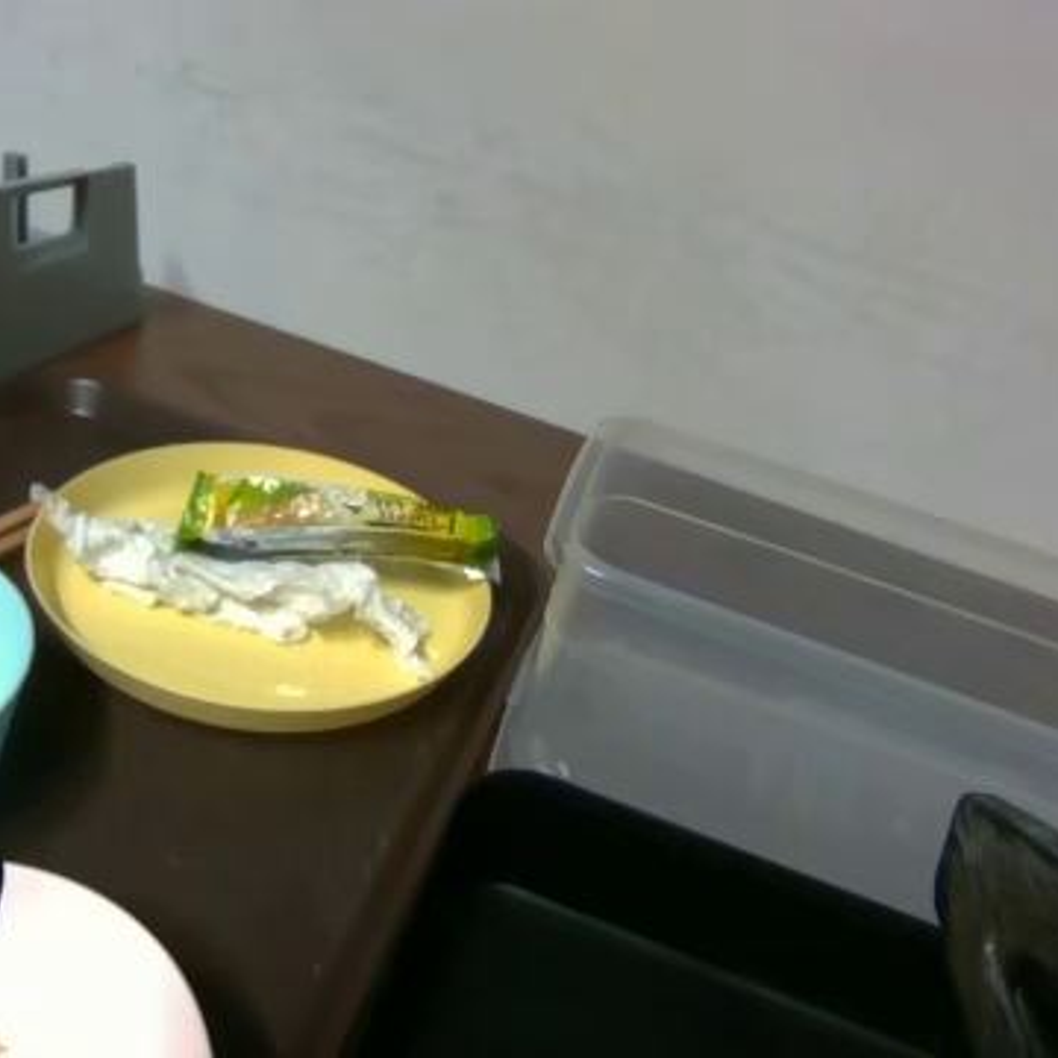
> How long is the green-and-yellow wrapper located at (251, 515) from one end to the other? (in centimeters)
around 13.1 centimetres
> What's the camera's distance to the plate located at (239, 680)? (in centimeters)
around 34.8 centimetres
